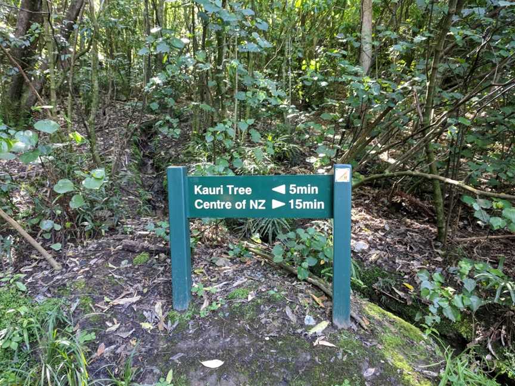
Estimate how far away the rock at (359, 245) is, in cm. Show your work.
Opposite edges: (351, 246), (368, 246)
Real size ≈ 20.9 cm
Size in pixels = 368 − 351 = 17 px
Focal length ≈ 310 px
Depth = focal length × real size / size in pixels = 310 × 20.9 / 17 = 381.1 cm
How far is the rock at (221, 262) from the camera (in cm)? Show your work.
Opposite edges: (214, 261), (230, 263)
Real size ≈ 15.1 cm
Size in pixels = √((230 − 214)² + (263 − 261)²) = 16 px
Depth = focal length × real size / size in pixels = 310 × 15.1 / 16 = 292.6 cm
